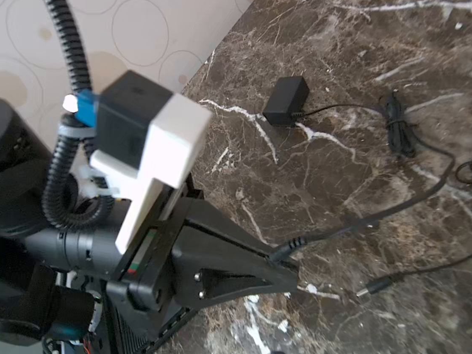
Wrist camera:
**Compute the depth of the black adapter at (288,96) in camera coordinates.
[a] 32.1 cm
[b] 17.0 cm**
[a]

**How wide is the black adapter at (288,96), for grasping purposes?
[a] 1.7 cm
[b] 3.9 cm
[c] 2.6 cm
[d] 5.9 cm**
[b]

